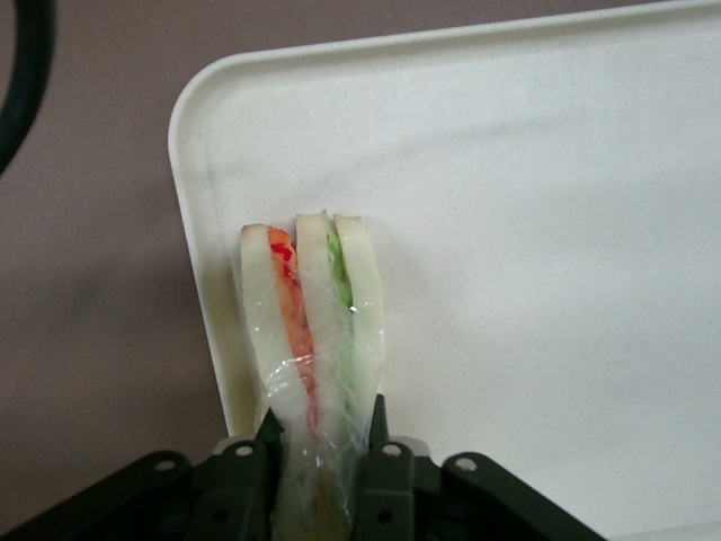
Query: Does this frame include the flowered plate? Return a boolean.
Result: False
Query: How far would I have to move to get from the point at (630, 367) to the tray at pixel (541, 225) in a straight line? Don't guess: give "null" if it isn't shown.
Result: 82 mm.
